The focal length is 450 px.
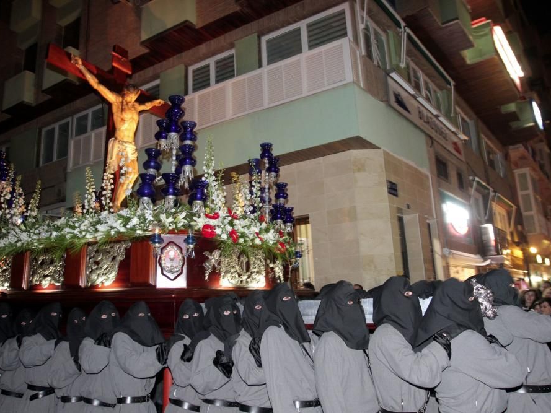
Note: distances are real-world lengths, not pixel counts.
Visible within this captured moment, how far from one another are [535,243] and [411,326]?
24178 mm

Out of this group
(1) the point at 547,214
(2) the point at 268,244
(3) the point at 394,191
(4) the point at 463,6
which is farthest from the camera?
(1) the point at 547,214

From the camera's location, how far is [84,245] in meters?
5.62

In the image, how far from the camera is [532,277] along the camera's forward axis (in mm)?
22006

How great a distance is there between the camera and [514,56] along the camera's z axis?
61.1 ft

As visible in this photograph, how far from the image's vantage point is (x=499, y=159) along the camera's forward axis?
67.8 feet

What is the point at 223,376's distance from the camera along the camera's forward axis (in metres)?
4.22

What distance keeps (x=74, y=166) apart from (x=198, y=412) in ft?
37.9

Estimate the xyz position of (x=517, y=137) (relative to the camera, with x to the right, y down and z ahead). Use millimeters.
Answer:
(11353, -3251, 21227)

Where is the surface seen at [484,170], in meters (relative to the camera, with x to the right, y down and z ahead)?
(8.28, -1.42, 17.90)

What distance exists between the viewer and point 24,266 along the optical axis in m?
6.43

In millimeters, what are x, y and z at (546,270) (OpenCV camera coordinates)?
(15598, 3704, 26030)

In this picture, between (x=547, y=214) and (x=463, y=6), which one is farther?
(x=547, y=214)

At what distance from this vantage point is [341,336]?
12.2 feet

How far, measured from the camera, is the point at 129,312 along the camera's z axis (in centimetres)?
463

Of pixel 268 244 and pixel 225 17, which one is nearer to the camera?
pixel 268 244

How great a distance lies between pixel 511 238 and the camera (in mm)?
20119

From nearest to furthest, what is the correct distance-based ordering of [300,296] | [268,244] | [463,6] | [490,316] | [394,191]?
[490,316]
[268,244]
[300,296]
[394,191]
[463,6]

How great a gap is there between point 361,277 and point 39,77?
13.7m

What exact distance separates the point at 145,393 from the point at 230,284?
1607 mm

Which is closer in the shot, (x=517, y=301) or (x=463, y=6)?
(x=517, y=301)

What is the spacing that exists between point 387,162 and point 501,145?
1443cm

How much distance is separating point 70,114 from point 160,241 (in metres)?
13.0
